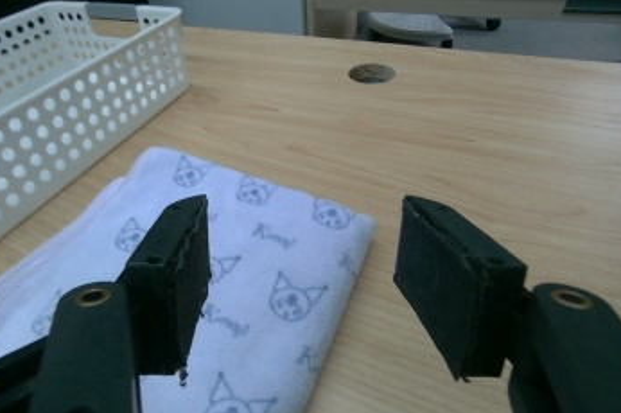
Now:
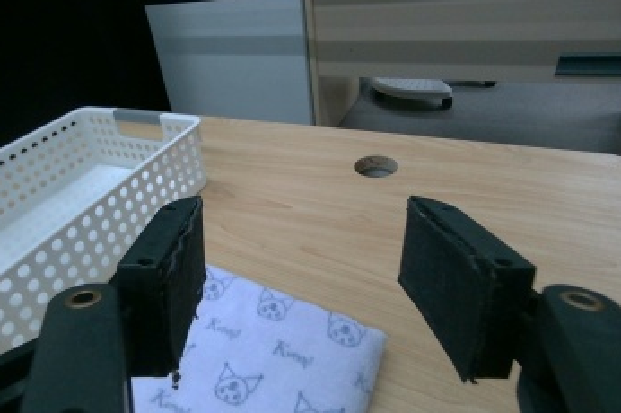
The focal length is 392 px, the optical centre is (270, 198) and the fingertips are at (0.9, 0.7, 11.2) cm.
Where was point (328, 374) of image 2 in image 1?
[311, 254]
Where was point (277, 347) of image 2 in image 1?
[256, 229]
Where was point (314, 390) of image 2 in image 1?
[296, 269]
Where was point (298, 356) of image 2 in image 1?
[280, 238]
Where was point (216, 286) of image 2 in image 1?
[193, 173]
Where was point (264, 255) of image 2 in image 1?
[248, 153]
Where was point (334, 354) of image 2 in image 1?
[319, 236]
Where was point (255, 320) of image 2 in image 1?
[234, 205]
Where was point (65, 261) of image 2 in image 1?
[27, 146]
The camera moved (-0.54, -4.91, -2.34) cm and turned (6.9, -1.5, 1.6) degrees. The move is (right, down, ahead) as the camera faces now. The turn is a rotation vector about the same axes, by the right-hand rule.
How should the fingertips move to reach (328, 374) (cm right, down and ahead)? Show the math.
In image 1: (311, 254)
Lens distortion: small
Without the rotation = (311, 254) rotated by (-6.9, 1.5, -1.6) degrees = (325, 302)
Shift in y = 302 - 374 = -72 px
Pixels from centre = 302 - 198 = 104 px
Depth = (focal length * move down - pixels from centre * move ahead) / shift = (392 * (-4.91) - 104 * (-2.34)) / (-72) = (-1924.72 - (-243.36)) / (-72) = -1681.36 / (-72) = 23.4 cm
Right of the camera = (x - centre x) * depth / focal length = (328 - 270) * 23.4 / 392 = 3.5 cm
Down from the camera = (y - centre y) * depth / focal length = (374 - 198) * 23.4 / 392 = 10.5 cm
From the fingertips = (right, down, depth) - fingertips = (3.5, 10.5, 23.4) - (0.9, 0.7, 11.2) = (2.6, 9.8, 12.2) cm
Between the fingers? no
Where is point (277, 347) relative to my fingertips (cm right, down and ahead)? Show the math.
In image 1: (256, 229)
Lens distortion: small
Without the rotation = (256, 229) rotated by (-6.9, 1.5, -1.6) degrees = (268, 277)
Shift in y = 277 - 347 = -70 px
Pixels from centre = 277 - 198 = 79 px
Depth = (focal length * move down - pixels from centre * move ahead) / shift = (392 * (-4.91) - 79 * (-2.34)) / (-70) = (-1924.72 - (-184.86)) / (-70) = -1739.86 / (-70) = 24.9 cm
Right of the camera = (x - centre x) * depth / focal length = (277 - 270) * 24.9 / 392 = 0.4 cm
Down from the camera = (y - centre y) * depth / focal length = (347 - 198) * 24.9 / 392 = 9.5 cm
From the fingertips = (right, down, depth) - fingertips = (0.4, 9.5, 24.9) - (0.9, 0.7, 11.2) = (-0.5, 8.8, 13.7) cm
Between the fingers? no
